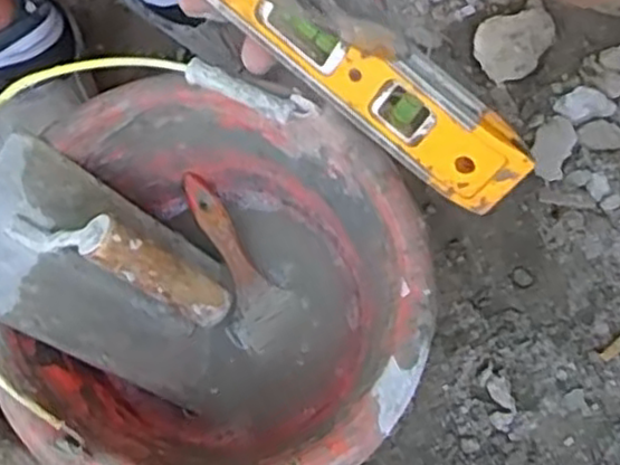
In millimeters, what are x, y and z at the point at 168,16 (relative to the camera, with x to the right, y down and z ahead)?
(-125, -190, 684)

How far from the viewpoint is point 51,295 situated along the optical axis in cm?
52.3

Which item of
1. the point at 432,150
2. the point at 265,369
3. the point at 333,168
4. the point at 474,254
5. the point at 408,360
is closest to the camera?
the point at 432,150

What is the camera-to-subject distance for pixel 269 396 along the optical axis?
608mm

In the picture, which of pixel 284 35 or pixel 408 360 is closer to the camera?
pixel 284 35

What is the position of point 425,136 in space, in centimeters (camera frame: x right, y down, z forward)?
(5.0, -4.1, 33.3)

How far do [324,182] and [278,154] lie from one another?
0.135ft

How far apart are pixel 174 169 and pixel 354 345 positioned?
7.73 inches

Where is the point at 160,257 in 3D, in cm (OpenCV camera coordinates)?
(-9.6, 1.6, 49.7)

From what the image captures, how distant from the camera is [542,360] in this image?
67.0 centimetres

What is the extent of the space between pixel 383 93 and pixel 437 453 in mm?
413

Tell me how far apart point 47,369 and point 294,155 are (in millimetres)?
225

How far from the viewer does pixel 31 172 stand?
521 millimetres

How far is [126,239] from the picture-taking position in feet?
1.576

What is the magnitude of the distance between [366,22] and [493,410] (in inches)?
18.18

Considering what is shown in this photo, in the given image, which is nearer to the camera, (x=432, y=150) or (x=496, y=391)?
(x=432, y=150)

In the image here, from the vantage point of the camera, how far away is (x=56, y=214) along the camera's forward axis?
1.736 ft

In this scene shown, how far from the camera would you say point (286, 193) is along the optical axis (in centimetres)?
62.7

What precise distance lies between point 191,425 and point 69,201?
0.195m

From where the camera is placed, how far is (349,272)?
0.621 m

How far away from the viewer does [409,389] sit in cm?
47.3

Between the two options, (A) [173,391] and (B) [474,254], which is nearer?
(A) [173,391]

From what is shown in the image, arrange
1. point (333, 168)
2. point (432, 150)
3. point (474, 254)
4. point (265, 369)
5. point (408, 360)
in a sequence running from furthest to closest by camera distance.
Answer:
point (474, 254) > point (265, 369) > point (333, 168) > point (408, 360) > point (432, 150)
